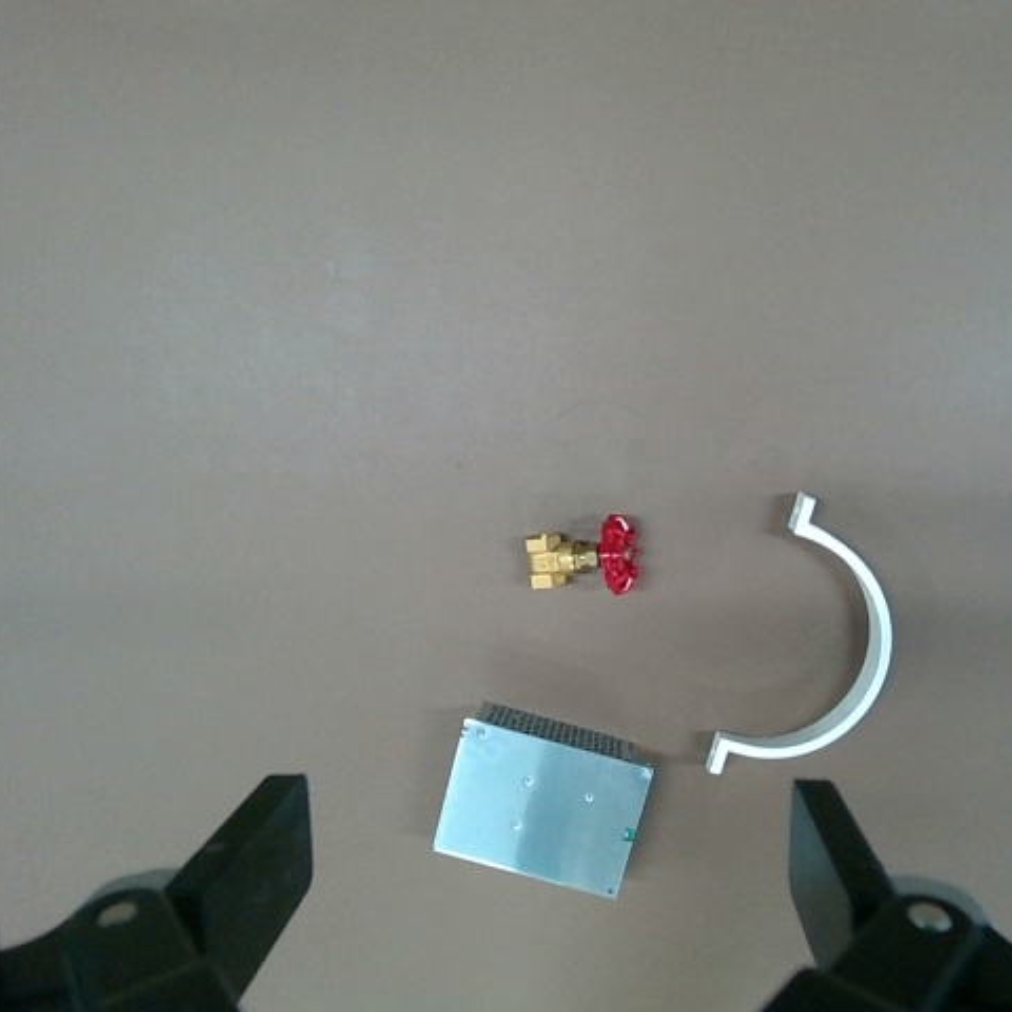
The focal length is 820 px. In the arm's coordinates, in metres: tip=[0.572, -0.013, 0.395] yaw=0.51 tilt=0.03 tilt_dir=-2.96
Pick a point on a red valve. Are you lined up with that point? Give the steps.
Red valve: pixel (620, 549)
Going straight down, the gripper lands at: (601, 569)
Offset right in the picture ≈ 0.013 m
Offset up in the picture ≈ 0.012 m
Picture right, in the arm's axes = (cos(yaw), sin(yaw)) = (cos(0.51), sin(0.51)) = (0.873, 0.488)
Picture up, in the arm's axes = (-sin(yaw), cos(yaw)) = (-0.488, 0.873)
Move = offset right × picture right + offset up × picture up = 0.013 × (0.873, 0.488) + 0.012 × (-0.488, 0.873) = (0.005, 0.017) m
New position = tip + move = (0.572, -0.013) + (0.005, 0.017) = (0.577, 0.004) m
Distance to move = √(0.005² + 0.017²) = 0.018 m
Lined up (within 0.02 m)? 0.018 < 0.02, so yes
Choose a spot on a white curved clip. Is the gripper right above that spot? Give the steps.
White curved clip: pixel (854, 705)
Going straight down, the gripper lands at: (601, 569)
Offset right in the picture ≈ 0.167 m
Offset up in the picture ≈ -0.098 m
Picture right, in the arm's axes = (cos(yaw), sin(yaw)) = (cos(0.51), sin(0.51)) = (0.873, 0.488)
Picture up, in the arm's axes = (-sin(yaw), cos(yaw)) = (-0.488, 0.873)
Move = offset right × picture right + offset up × picture up = 0.167 × (0.873, 0.488) + (-0.098) × (-0.488, 0.873) = (0.194, -0.004) m
New position = tip + move = (0.572, -0.013) + (0.194, -0.004) = (0.766, -0.017) m
Distance to move = √(0.194² + (-0.004)²) = 0.194 m
Lined up (within 0.02 m)? 0.194 ≥ 0.02, so no
